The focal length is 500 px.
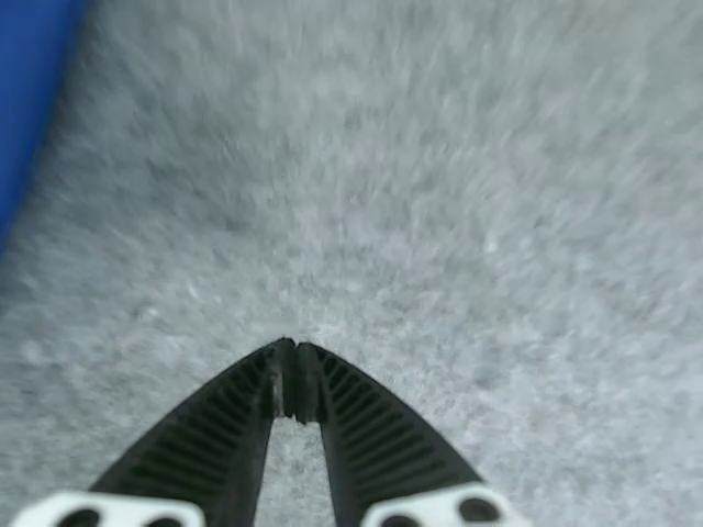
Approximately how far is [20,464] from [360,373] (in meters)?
0.143

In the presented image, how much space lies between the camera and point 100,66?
159mm

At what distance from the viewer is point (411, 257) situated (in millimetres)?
171

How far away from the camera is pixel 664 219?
168mm

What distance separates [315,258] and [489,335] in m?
0.066

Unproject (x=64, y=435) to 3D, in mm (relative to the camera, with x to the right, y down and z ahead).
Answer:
(-99, 63, 177)

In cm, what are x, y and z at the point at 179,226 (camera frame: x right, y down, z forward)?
(-5.5, -1.1, 16.8)

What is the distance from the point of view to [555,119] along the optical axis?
6.50 inches

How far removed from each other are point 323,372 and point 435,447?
0.035 m

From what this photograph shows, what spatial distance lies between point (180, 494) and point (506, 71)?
0.152 metres

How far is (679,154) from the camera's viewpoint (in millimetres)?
166

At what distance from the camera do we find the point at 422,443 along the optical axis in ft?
0.298

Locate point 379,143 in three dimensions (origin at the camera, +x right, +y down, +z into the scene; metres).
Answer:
(0.012, -0.039, 0.167)

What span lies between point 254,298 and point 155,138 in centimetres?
6.2

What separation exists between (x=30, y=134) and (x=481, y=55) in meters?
0.145

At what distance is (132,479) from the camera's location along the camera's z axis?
0.259 ft

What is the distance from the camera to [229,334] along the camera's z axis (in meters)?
0.175

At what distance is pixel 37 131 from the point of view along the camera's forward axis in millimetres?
159

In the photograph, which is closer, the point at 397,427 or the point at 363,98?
the point at 397,427

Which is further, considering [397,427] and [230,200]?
[230,200]

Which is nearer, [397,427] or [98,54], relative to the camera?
[397,427]
